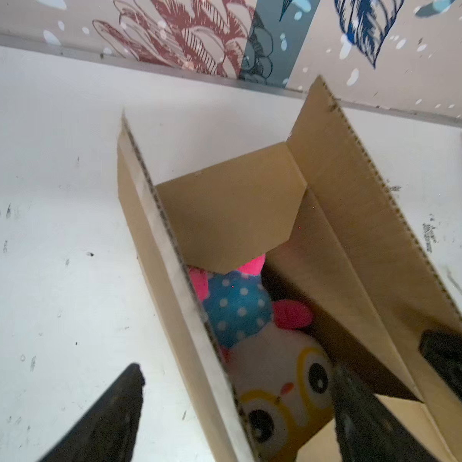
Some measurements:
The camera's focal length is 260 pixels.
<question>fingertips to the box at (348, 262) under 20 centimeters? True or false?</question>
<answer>True.</answer>
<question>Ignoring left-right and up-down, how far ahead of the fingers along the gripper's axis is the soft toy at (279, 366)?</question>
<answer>Approximately 8.2 centimeters.</answer>
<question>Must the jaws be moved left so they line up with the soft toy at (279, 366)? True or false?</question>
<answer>False.</answer>
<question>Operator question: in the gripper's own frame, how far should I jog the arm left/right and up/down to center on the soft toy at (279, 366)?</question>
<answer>3.8 centimeters right, 10.7 centimeters down.</answer>
